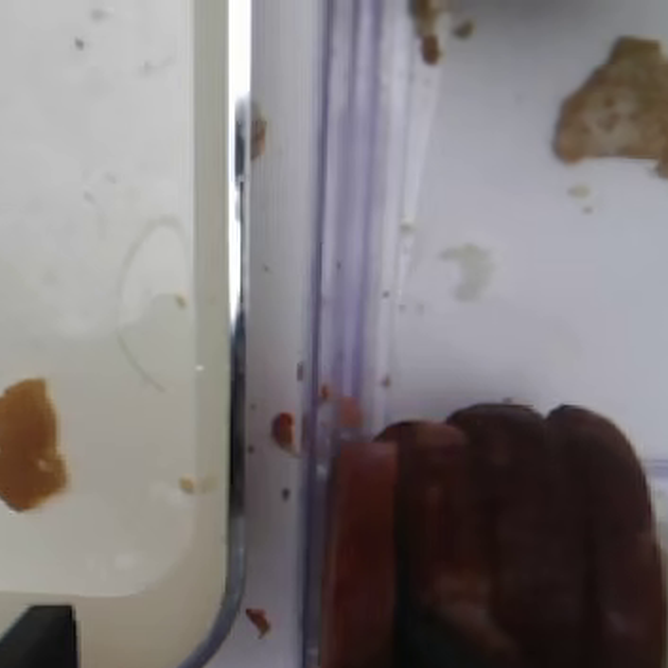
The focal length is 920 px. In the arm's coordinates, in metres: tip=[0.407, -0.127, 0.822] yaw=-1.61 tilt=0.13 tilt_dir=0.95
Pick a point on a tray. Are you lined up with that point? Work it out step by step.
Tray: at (101, 284)
Spot straight below the gripper: (264, 464)
Gap right in the image ≈ -0.030 m
Gap up in the image ≈ 0.035 m
Image right, in the arm's axes = (cos(yaw), sin(yaw)) = (cos(-1.61), sin(-1.61)) = (-0.039, -0.999)
Image up, in the arm's axes = (-sin(yaw), cos(yaw)) = (0.999, -0.039)
Move = gap right × image right + gap up × image up = -0.030 × (-0.039, -0.999) + 0.035 × (0.999, -0.039) = (0.036, 0.029) m
Goal = tip + move = (0.407, -0.127) + (0.036, 0.029) = (0.443, -0.098) m
Distance to move = √(0.036² + 0.029²) = 0.046 m
Lined up (within 0.02 m)? 0.046 ≥ 0.02, so no
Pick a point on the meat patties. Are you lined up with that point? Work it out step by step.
Meat patties: at (534, 589)
Spot straight below the gripper: (264, 464)
Gap right in the image ≈ 0.039 m
Gap up in the image ≈ 0.005 m (measured parallel to the ground, though from here the point appears below the landing spot)
Image right, in the arm's axes = (cos(yaw), sin(yaw)) = (cos(-1.61), sin(-1.61)) = (-0.039, -0.999)
Image up, in the arm's axes = (-sin(yaw), cos(yaw)) = (0.999, -0.039)
Move = gap right × image right + gap up × image up = 0.039 × (-0.039, -0.999) + 0.005 × (0.999, -0.039) = (0.003, -0.039) m
Goal = tip + move = (0.407, -0.127) + (0.003, -0.039) = (0.410, -0.166) m
Distance to move = √(0.003² + (-0.039)²) = 0.039 m
Lined up (within 0.02 m)? 0.039 ≥ 0.02, so no
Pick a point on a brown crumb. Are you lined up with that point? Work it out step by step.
Brown crumb: at (25, 445)
Spot straight below the gripper: (264, 464)
Gap right in the image ≈ -0.046 m
Gap up in the image ≈ 0.003 m
Image right, in the arm's axes = (cos(yaw), sin(yaw)) = (cos(-1.61), sin(-1.61)) = (-0.039, -0.999)
Image up, in the arm's axes = (-sin(yaw), cos(yaw)) = (0.999, -0.039)
Move = gap right × image right + gap up × image up = -0.046 × (-0.039, -0.999) + 0.003 × (0.999, -0.039) = (0.005, 0.046) m
Goal = tip + move = (0.407, -0.127) + (0.005, 0.046) = (0.412, -0.081) m
Distance to move = √(0.005² + 0.046²) = 0.046 m
Lined up (within 0.02 m)? 0.046 ≥ 0.02, so no
